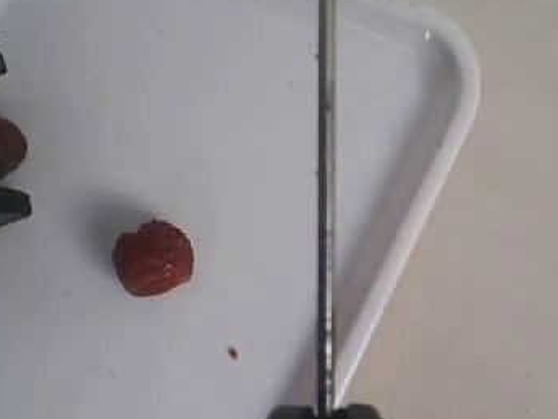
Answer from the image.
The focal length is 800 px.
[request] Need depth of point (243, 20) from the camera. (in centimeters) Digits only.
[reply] 28.6
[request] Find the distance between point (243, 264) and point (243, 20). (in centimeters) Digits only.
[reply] 8.8
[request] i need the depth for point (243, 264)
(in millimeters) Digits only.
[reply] 265
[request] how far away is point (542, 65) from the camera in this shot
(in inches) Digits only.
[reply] 10.4
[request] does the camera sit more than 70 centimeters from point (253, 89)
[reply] no
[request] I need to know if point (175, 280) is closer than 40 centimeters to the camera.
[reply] yes
